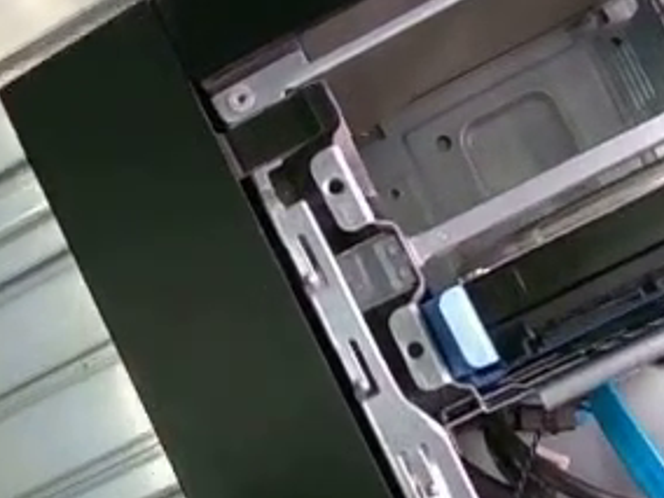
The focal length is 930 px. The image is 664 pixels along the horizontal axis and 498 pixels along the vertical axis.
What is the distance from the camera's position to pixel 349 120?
30.6 cm

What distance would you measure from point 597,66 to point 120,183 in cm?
21.8

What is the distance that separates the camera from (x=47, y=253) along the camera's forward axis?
1.196 feet

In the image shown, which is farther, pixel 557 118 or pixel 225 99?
pixel 557 118

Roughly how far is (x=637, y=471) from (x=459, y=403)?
0.06 metres

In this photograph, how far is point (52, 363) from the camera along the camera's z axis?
0.36m

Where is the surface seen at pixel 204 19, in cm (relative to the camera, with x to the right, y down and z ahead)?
(-2.4, -4.3, 17.9)

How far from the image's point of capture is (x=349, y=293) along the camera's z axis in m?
0.18

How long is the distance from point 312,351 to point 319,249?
0.066 feet

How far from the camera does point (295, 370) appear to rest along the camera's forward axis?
171 millimetres

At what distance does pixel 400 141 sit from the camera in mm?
345

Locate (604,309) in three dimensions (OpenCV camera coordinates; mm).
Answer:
(54, 12, 186)

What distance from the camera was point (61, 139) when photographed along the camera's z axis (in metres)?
0.18

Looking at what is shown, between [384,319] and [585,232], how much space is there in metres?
0.04

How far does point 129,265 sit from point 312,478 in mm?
53

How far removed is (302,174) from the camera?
187mm

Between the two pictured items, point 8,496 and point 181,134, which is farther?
point 8,496

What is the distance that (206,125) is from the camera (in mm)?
177

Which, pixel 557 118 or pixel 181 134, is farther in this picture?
pixel 557 118

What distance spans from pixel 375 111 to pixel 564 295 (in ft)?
0.48

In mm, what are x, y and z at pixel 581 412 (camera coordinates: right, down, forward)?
(88, 58, 327)
